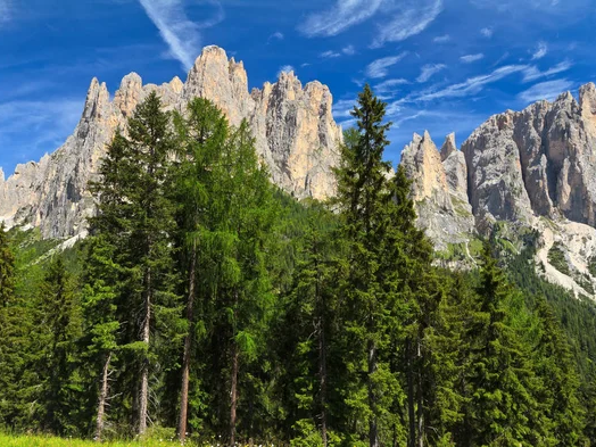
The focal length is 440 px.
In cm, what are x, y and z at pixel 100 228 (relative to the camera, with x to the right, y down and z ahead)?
(-730, 17, 1657)

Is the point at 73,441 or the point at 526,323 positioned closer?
the point at 73,441

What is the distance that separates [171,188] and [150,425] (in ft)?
28.1

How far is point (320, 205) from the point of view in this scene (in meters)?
19.4

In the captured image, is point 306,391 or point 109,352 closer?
point 109,352

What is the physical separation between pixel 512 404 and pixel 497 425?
1753mm

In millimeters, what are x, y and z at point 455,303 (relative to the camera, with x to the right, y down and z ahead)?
(10324, 5212, 28766)

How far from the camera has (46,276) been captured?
28.9 metres

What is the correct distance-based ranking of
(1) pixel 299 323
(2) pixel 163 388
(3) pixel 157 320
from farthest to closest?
1. (1) pixel 299 323
2. (2) pixel 163 388
3. (3) pixel 157 320

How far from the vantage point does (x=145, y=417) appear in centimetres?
1474

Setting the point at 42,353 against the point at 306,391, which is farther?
the point at 42,353

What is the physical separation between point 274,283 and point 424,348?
24.9ft

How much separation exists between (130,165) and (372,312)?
1059 centimetres

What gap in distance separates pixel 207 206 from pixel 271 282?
3.94 metres

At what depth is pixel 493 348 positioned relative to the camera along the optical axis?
22630mm

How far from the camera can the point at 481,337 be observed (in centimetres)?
2317

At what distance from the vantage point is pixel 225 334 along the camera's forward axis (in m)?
18.6

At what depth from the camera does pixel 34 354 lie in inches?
1016

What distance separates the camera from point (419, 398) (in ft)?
71.6

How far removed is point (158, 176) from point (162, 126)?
2.00 m

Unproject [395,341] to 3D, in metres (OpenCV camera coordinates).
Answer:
(4.50, 5.47, 20.38)

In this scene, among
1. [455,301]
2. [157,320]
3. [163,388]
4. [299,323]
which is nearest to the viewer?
[157,320]

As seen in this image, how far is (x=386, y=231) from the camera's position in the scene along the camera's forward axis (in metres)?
17.9
